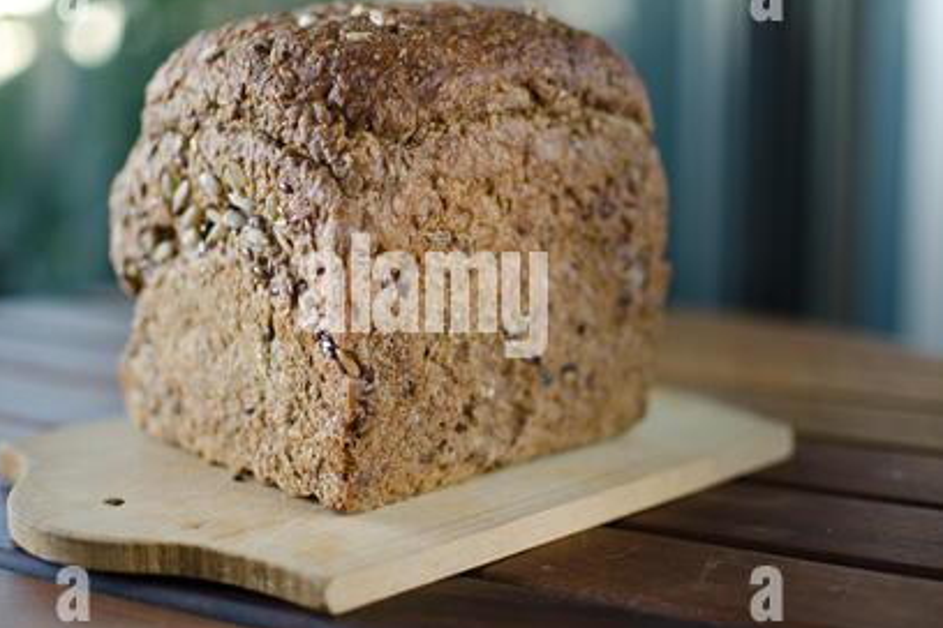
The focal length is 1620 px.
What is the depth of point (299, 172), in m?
0.510
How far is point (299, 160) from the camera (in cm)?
51.2
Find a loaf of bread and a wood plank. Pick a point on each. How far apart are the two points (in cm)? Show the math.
Loaf of bread: pixel (394, 188), depth ≈ 51.3 cm
Wood plank: pixel (361, 550), depth ≈ 47.6 cm
Gap across the image ≈ 11.0 cm
Depth gap = 51.3 − 47.6 = 3.7 cm
Total distance = √(gap across the image² + depth gap²) = √(11.0² + 3.7²) = 11.6 cm
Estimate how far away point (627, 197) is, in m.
0.594
